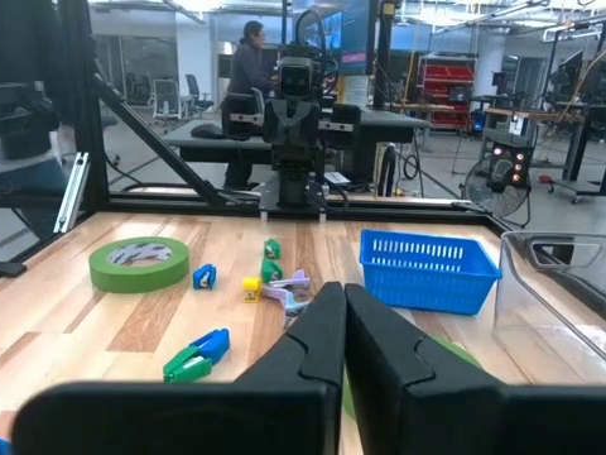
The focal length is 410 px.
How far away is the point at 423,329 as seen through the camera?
0.43 metres

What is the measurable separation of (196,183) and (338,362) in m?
0.71

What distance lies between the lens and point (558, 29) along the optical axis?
3732mm

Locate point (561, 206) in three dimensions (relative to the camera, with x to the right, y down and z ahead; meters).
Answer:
(2.372, -0.191, 3.715)

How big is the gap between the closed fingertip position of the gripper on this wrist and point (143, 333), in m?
0.35

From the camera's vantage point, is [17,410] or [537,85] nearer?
[17,410]

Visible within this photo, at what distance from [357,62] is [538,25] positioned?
3.90 meters

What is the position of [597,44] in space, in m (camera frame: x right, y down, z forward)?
(2.555, -1.582, 3.497)

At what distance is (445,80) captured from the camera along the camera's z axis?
13.555 feet

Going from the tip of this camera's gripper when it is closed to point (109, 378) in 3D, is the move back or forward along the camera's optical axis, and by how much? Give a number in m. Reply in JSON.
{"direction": "forward", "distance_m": 0.228}

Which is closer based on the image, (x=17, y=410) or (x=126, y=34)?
(x=17, y=410)

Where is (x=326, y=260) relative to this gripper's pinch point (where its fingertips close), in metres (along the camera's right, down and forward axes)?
(0.023, 0.030, 0.486)

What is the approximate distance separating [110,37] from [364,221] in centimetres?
393.3

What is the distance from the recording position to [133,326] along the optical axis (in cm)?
40.9

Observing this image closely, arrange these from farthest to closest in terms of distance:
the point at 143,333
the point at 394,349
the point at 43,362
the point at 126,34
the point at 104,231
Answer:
the point at 126,34
the point at 104,231
the point at 143,333
the point at 43,362
the point at 394,349

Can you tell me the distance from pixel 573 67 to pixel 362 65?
11.394 feet

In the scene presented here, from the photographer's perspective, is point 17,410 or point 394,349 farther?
point 17,410

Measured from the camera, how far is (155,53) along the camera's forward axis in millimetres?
3799

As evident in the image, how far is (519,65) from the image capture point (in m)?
3.91

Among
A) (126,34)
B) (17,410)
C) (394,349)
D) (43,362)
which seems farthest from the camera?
(126,34)

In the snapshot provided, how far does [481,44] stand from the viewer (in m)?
4.09

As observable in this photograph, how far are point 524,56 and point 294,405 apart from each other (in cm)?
472.0

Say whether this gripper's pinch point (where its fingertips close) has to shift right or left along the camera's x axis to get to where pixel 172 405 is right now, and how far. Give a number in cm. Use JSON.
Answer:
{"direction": "left", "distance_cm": 2.2}

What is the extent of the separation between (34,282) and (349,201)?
1.775 ft

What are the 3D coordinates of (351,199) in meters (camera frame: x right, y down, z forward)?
(0.099, -0.058, 0.838)

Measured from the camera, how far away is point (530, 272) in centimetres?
59.1

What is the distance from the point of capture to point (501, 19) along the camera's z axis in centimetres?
396.6
